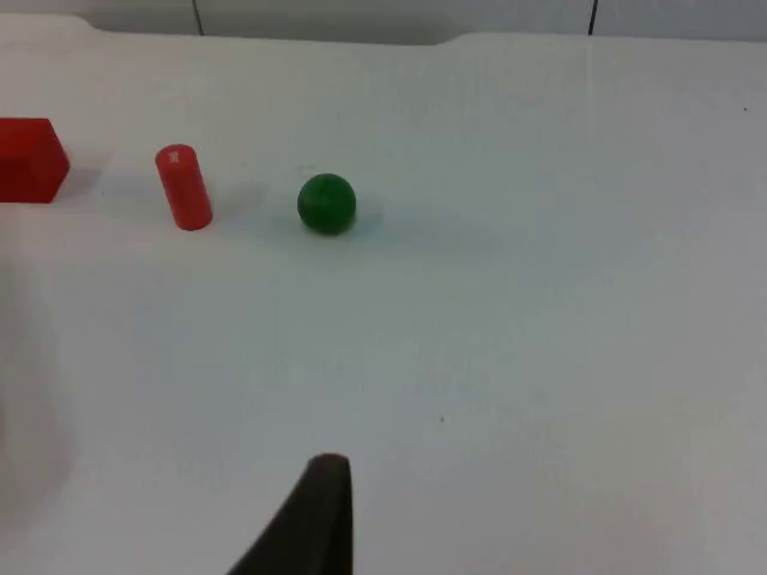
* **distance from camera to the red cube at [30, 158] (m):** 0.56
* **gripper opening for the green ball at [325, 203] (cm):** 4
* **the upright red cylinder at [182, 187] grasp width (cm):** 3
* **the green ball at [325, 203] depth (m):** 0.53
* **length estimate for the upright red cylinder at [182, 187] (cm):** 7
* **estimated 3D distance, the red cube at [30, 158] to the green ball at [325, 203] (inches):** 9
